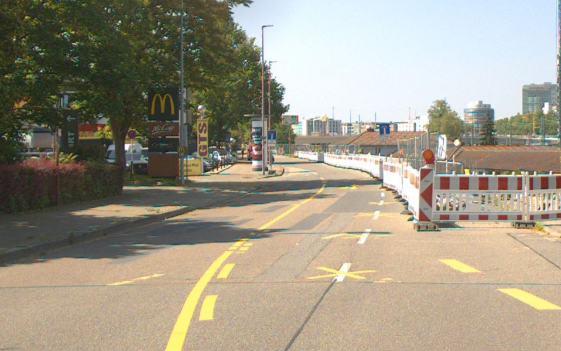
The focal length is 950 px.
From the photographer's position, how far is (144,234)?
764 inches

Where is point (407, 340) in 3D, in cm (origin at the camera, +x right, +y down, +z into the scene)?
(102, 126, 758)

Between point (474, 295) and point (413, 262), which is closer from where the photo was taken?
point (474, 295)

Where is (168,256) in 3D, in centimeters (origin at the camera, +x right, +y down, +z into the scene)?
(-168, 118, 1472)

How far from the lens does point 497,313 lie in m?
8.67

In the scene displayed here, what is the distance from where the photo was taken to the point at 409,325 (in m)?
8.20

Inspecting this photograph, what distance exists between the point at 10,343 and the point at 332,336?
2650 millimetres

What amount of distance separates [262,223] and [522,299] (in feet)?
40.6

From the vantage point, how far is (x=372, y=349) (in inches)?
289

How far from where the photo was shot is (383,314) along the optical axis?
28.4ft

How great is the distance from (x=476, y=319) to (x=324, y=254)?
6012mm

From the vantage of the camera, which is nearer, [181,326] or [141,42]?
[181,326]

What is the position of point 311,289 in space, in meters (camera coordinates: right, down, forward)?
(0.35, 1.19, 10.40)

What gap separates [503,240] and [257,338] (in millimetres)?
9404

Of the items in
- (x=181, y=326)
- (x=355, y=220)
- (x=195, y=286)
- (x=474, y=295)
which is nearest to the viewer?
(x=181, y=326)

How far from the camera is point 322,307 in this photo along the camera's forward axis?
366 inches

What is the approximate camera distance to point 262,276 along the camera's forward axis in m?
11.8

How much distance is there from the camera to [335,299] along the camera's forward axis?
31.9 feet

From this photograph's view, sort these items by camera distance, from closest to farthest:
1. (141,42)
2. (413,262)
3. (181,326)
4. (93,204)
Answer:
(181,326), (413,262), (93,204), (141,42)

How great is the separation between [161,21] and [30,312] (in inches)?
1426

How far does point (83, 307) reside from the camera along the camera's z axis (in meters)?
10.0

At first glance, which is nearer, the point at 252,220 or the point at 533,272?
the point at 533,272

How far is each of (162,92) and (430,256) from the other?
3471 cm
